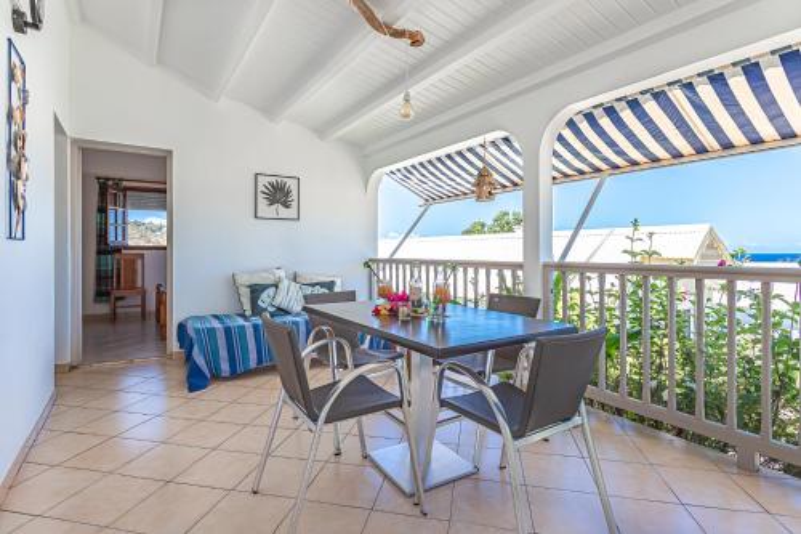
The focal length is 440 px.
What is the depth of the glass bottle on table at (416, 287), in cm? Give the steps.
Edges: (414, 266), (417, 314)
True size: about 25.9 cm
Size in the image = sqrt((417 - 414)^2 + (314 - 266)^2) = 48 px
Depth = focal length * true size / size in the image = 440 * 25.9 / 48 = 237.4 cm
